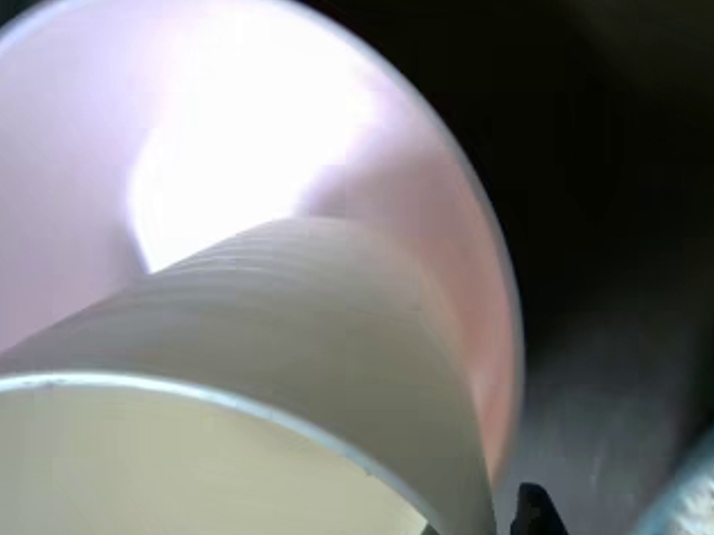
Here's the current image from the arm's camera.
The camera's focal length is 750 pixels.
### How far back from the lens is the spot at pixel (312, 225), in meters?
0.16 m

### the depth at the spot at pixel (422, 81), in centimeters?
16 cm

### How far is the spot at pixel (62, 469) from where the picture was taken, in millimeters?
130 mm

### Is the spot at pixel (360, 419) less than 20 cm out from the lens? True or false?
true

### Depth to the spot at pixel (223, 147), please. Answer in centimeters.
17 cm

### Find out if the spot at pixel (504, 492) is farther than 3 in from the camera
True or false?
true

